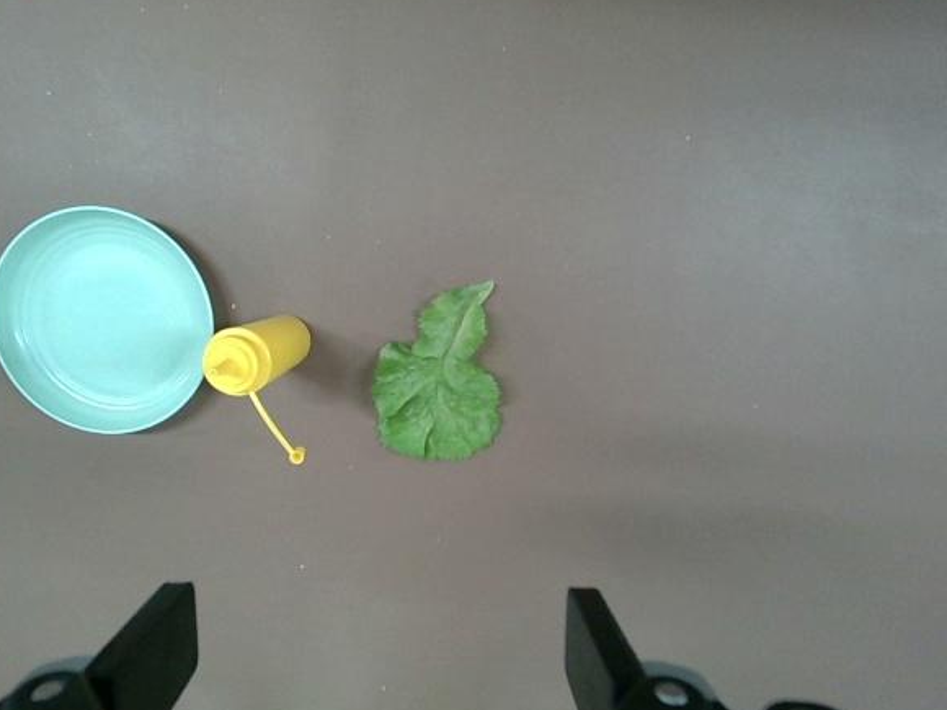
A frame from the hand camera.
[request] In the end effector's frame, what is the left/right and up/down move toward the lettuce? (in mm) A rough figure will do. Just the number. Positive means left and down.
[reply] -25, 0
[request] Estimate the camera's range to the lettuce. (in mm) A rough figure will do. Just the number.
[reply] 563
